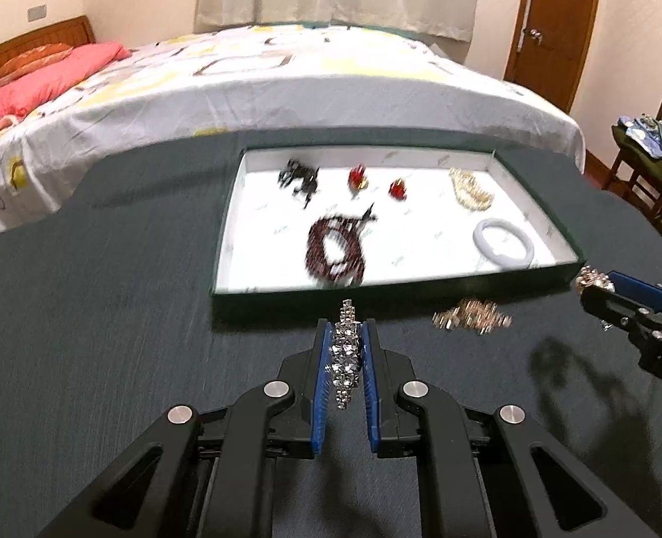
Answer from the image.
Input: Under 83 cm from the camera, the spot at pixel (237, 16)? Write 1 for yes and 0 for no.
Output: 0
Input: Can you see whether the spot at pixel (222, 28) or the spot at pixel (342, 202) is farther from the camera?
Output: the spot at pixel (222, 28)
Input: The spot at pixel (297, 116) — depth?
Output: about 48 cm
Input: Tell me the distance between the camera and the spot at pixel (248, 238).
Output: about 27 cm
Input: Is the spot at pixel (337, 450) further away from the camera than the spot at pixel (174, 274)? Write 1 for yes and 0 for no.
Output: 0
